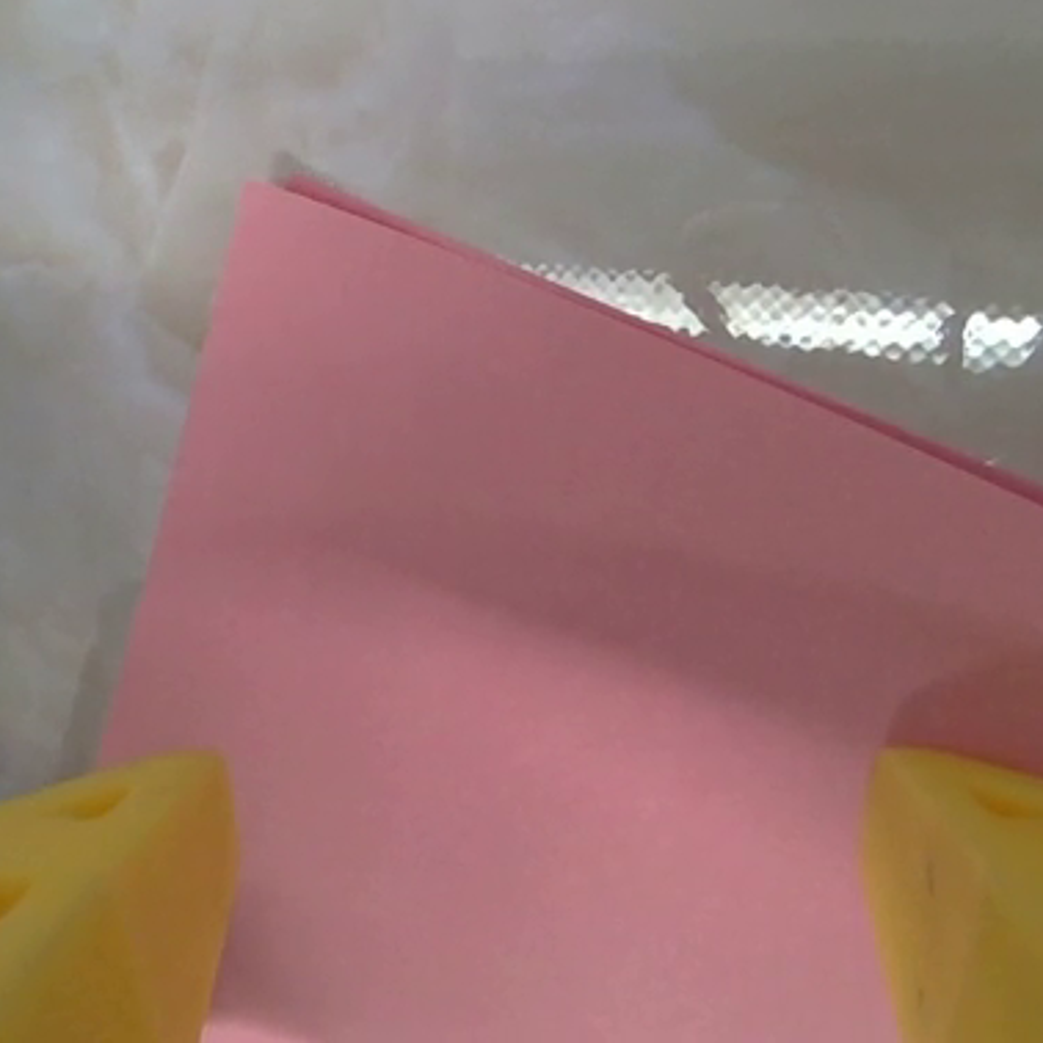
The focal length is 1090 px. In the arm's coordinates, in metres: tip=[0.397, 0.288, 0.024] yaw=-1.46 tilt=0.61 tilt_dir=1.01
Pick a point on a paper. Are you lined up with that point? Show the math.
Paper: at (553, 613)
Spot straight below the gripper: (623, 741)
Error right in the image ≈ -0.007 m
Error up in the image ≈ 0.012 m
Image right, in the arm's axes = (cos(yaw), sin(yaw)) = (cos(-1.46), sin(-1.46)) = (0.111, -0.994)
Image up, in the arm's axes = (-sin(yaw), cos(yaw)) = (0.994, 0.111)
Move = error right × image right + error up × image up = -0.007 × (0.111, -0.994) + 0.012 × (0.994, 0.111) = (0.011, 0.008) m
New position = tip + move = (0.397, 0.288) + (0.011, 0.008) = (0.408, 0.296) m
Distance to move = √(0.011² + 0.008²) = 0.014 m
Lined up (within 0.02 m)? 0.014 < 0.02, so yes
